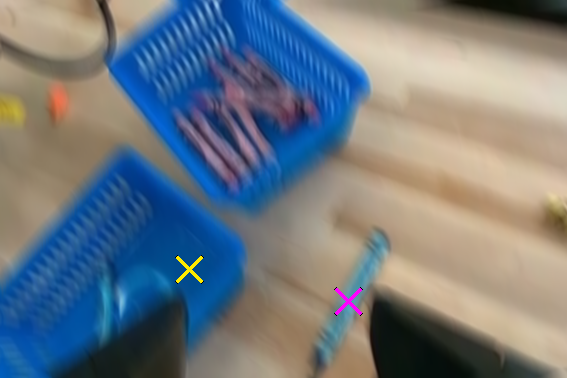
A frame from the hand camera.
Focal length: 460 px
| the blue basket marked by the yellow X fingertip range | 0.211 m |
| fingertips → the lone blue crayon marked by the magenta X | 0.176 m |
